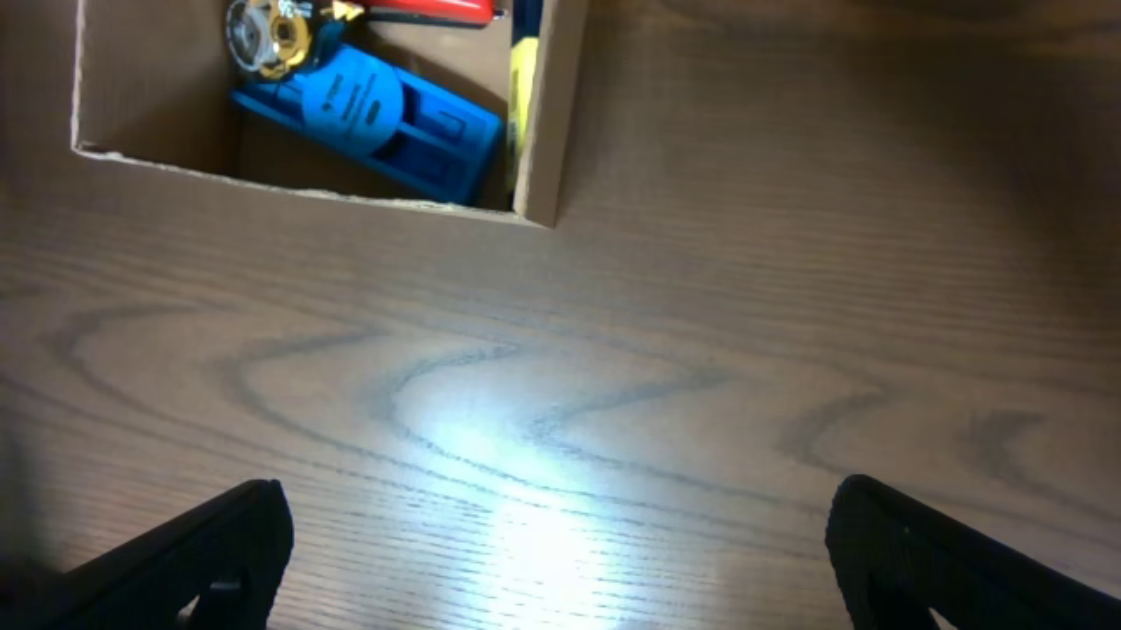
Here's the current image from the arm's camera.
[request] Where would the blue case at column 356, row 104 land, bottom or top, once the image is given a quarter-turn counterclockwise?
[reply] bottom
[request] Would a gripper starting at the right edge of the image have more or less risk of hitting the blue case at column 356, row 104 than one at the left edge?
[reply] less
